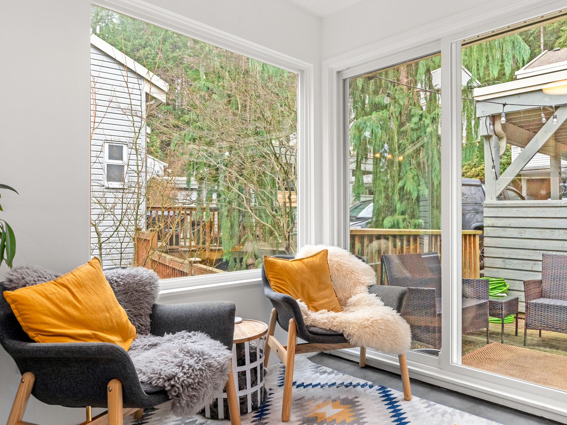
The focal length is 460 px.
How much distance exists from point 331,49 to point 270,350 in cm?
217

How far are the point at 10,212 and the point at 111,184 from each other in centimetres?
54

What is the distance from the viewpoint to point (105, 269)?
2437 millimetres

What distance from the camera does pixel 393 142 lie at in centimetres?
306

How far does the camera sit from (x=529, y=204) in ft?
7.66

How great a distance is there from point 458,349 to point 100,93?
2.46m

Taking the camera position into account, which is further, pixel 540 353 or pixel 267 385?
pixel 267 385

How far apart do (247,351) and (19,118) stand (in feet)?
4.87

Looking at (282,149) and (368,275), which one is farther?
(282,149)

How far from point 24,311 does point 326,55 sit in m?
2.59

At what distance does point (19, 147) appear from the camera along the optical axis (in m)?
2.17

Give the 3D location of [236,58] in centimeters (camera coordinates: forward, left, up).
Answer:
(313, 30, 102)

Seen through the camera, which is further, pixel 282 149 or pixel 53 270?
pixel 282 149

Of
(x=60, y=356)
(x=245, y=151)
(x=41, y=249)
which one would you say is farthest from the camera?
(x=245, y=151)

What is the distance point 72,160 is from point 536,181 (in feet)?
7.62

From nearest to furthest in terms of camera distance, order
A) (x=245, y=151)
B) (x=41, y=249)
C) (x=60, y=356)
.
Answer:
(x=60, y=356), (x=41, y=249), (x=245, y=151)

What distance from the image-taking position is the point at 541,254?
7.53ft

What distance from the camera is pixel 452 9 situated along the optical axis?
2.63m

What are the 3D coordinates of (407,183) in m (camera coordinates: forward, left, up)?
(2.97, -0.82, 0.19)

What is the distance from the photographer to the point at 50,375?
1671mm

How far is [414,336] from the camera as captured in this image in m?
2.87

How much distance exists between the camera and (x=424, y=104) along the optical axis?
2.88 m

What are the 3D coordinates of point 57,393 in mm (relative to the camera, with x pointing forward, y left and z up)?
(1666, 774, -627)
